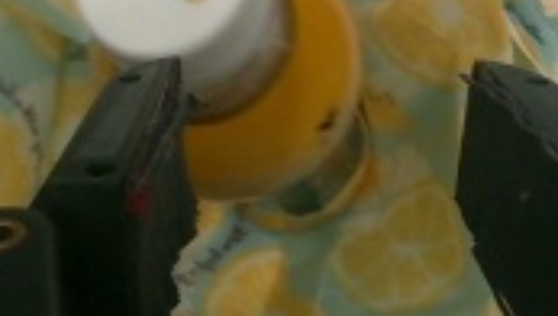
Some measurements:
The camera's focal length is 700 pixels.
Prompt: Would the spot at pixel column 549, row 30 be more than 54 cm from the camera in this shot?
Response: nope

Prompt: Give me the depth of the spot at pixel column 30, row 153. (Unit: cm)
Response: It's 23.2 cm away.

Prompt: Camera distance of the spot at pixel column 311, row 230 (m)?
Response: I'd estimate 0.249 m.

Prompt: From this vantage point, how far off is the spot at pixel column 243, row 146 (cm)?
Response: 14.0 cm.

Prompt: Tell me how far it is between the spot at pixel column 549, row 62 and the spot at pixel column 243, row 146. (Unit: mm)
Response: Just about 169 mm.

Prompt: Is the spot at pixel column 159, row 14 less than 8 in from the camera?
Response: yep

